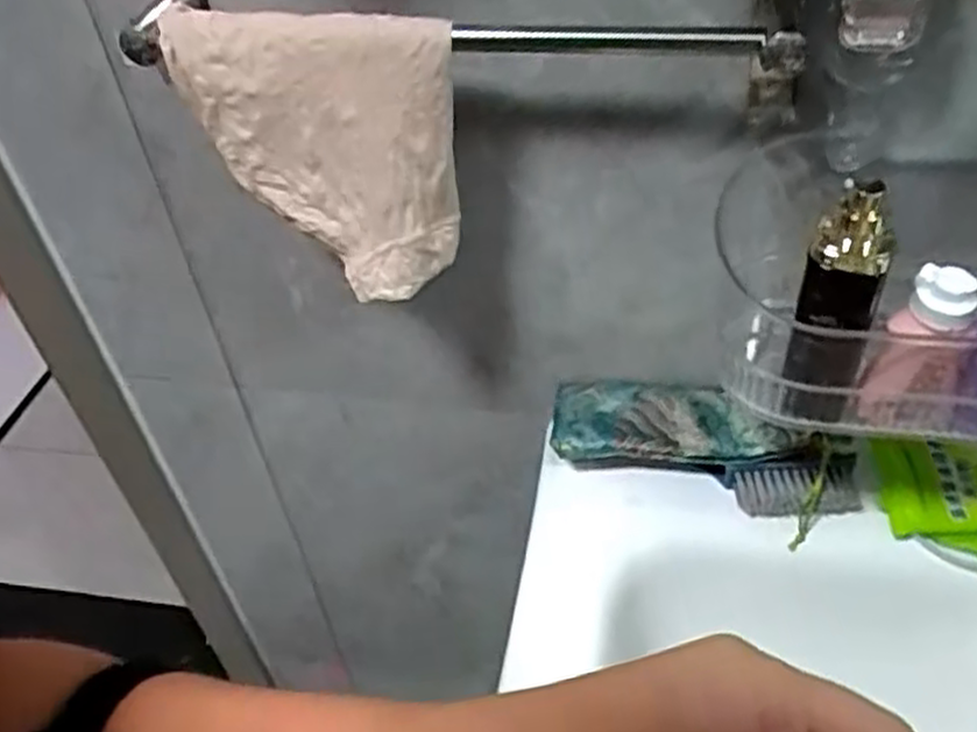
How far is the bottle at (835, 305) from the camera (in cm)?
45.8
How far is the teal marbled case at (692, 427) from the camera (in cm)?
66.1
